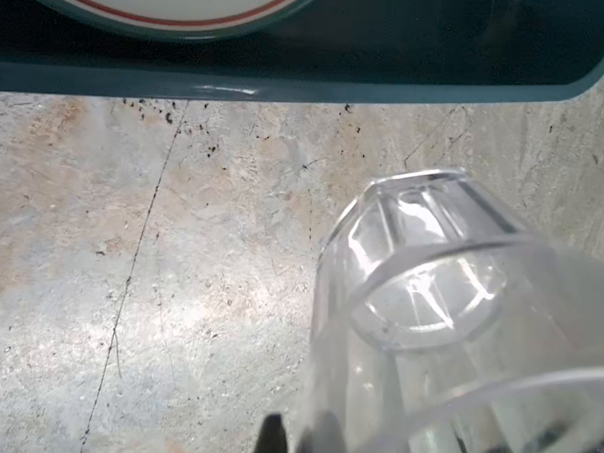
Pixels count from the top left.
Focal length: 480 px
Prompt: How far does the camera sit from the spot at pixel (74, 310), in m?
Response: 0.233

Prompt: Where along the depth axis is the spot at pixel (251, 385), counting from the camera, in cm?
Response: 29.0

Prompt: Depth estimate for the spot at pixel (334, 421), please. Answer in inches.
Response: 3.3

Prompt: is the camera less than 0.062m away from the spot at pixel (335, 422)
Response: no

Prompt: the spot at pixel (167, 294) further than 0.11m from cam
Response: yes

